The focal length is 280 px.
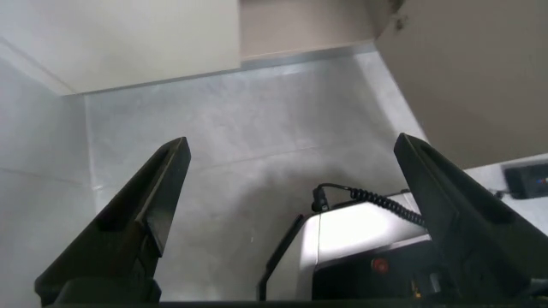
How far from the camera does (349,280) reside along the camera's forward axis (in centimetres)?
50.4

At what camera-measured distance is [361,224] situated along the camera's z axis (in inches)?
20.66

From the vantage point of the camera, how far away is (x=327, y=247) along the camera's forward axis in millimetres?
512

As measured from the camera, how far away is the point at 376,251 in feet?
1.71

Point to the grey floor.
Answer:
(257, 127)

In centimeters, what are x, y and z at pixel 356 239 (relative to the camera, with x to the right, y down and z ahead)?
(15.6, 15.5, 52.1)

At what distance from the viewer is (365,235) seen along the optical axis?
20.61 inches

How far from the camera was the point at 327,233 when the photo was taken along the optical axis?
51.7cm

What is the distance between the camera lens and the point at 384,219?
52.8cm

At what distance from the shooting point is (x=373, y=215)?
52.7 cm
